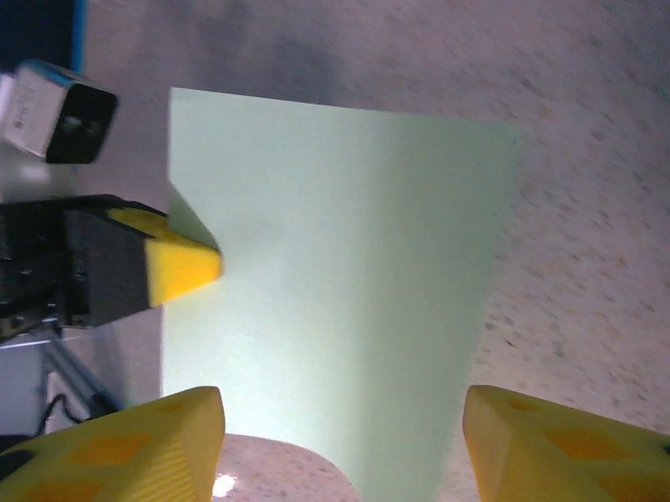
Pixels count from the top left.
- Can you tell how far point 504,44 is from the camera? Tell me briefly.
- Close to 19.2 centimeters.
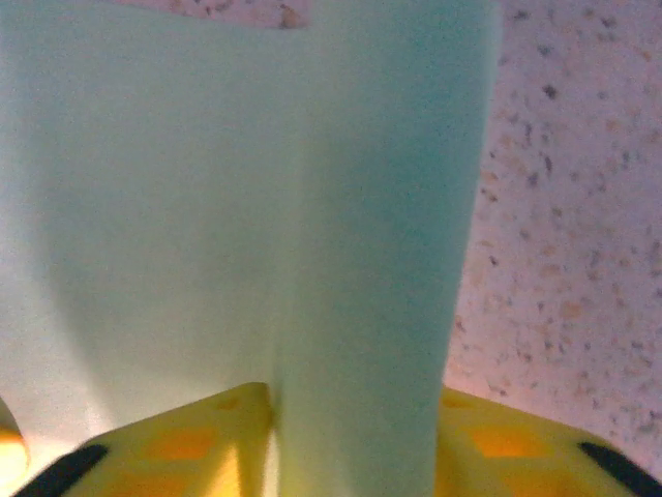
- Can you tell how far point 145,450 is from the camera? Tell me briefly.
- Close to 6.5 centimeters.
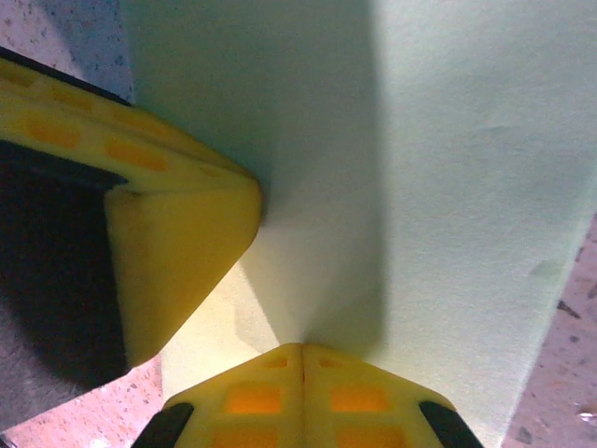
- Can you tell how far point 422,206 is from the camera? Tell me briefly.
- Close to 6.8 centimeters.
